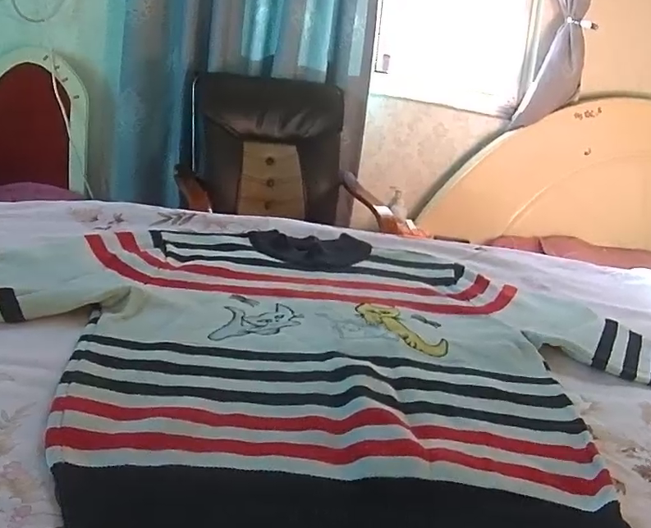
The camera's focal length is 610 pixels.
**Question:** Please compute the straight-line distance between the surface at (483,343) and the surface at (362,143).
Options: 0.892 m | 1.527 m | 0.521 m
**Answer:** 1.527 m

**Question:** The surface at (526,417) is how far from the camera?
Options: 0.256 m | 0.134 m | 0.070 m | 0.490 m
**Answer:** 0.490 m

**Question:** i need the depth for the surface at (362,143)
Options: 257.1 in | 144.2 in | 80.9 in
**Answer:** 80.9 in

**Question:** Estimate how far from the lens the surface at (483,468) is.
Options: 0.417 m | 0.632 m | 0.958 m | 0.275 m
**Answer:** 0.417 m

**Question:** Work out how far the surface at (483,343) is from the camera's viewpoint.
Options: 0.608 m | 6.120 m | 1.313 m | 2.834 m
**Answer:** 0.608 m

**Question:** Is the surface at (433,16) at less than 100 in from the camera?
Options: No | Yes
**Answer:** Yes

